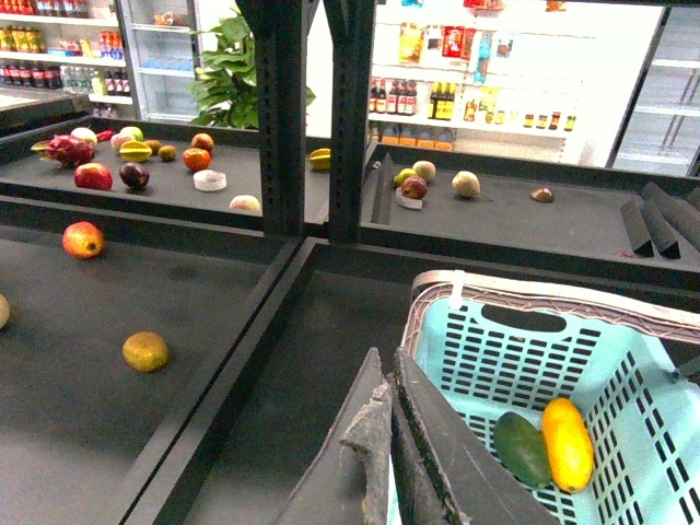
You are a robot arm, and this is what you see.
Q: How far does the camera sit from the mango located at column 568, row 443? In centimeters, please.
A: 53.1
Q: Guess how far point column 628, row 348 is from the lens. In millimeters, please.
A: 525
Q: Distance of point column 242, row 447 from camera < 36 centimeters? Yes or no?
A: No
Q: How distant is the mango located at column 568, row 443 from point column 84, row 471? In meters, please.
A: 0.594
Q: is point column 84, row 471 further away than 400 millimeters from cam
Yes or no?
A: Yes
